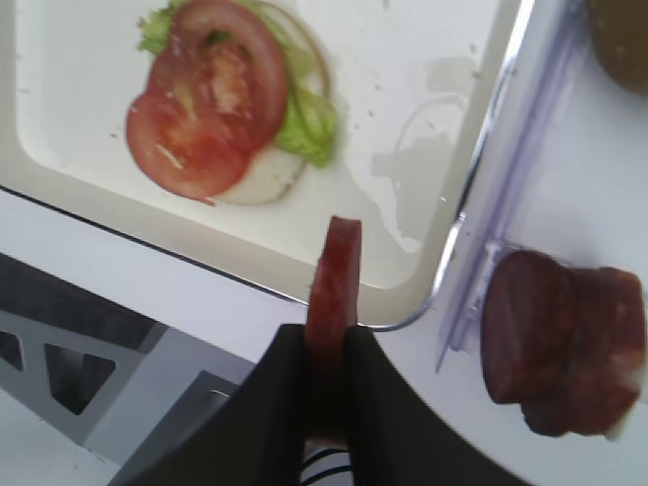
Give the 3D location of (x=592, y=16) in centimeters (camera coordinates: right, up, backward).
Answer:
(7.9, 6.2, -14.7)

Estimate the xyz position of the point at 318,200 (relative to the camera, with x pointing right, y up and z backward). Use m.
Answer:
(-0.004, 0.013, -0.238)

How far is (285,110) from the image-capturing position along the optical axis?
8.04 inches

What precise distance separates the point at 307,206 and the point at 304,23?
8.2cm

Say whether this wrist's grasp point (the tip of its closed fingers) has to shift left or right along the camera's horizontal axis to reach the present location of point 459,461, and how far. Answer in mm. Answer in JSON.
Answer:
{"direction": "right", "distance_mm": 18}

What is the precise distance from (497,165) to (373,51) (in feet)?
0.23

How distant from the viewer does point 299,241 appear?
247mm

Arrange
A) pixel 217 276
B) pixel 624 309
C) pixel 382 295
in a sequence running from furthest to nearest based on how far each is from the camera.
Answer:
pixel 217 276 → pixel 382 295 → pixel 624 309

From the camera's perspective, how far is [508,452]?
0.24 m

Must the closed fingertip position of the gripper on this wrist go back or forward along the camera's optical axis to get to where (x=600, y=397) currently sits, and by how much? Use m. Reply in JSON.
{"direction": "forward", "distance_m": 0.041}

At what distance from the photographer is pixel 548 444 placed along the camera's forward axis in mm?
237

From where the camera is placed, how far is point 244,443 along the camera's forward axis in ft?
0.23

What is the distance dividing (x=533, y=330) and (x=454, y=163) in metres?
0.08

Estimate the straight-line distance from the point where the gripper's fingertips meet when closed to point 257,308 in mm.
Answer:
154

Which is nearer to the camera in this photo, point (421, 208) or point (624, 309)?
point (624, 309)

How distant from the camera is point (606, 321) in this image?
16.2 cm

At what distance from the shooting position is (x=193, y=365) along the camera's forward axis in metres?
0.49

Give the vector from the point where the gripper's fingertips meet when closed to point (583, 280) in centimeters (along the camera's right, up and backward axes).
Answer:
(9.0, 1.4, -5.6)

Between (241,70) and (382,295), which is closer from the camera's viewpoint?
(241,70)

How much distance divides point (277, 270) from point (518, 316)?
4.48 inches

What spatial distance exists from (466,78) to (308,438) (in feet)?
0.51

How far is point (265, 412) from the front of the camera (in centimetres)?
7.9

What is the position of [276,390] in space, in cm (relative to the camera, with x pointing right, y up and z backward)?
(-0.9, -2.8, -8.6)

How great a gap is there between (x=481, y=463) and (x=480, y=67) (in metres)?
0.17

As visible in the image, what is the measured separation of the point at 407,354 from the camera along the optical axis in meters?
0.25

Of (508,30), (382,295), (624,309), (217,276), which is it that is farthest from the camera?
(217,276)

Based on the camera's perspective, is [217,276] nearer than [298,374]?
No
